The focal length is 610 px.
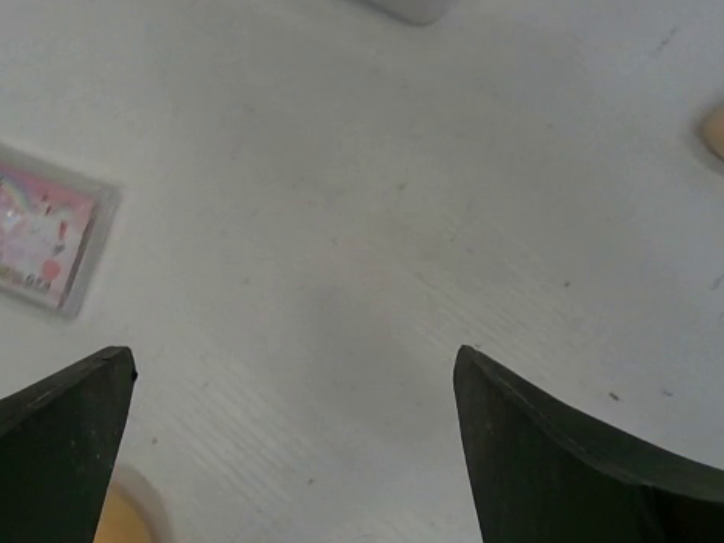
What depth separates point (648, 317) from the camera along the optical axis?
0.864ft

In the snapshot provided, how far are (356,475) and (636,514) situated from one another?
0.684 ft

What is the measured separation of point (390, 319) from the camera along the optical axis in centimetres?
26.6

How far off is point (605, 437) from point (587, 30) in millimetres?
228

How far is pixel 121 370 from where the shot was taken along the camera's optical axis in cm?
13.9

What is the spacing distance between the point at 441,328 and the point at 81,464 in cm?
17.6

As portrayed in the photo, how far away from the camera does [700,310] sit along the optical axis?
26.3 centimetres

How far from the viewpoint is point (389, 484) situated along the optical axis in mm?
262

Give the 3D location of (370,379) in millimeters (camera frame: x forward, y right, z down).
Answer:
(265, 3, 47)

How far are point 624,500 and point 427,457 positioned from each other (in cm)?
20.0

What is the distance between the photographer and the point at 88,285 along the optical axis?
270 millimetres

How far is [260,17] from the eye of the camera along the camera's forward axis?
27.5 cm

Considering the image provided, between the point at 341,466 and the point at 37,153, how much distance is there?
0.658 feet

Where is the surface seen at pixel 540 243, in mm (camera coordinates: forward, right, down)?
(266, 76, -12)

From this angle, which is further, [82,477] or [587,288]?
[587,288]

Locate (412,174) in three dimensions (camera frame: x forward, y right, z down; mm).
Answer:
(270, 22, -42)

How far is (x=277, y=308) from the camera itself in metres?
0.268

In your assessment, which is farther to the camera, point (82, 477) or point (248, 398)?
point (248, 398)

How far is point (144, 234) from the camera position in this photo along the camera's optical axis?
27.1 centimetres

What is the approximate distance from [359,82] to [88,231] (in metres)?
0.137
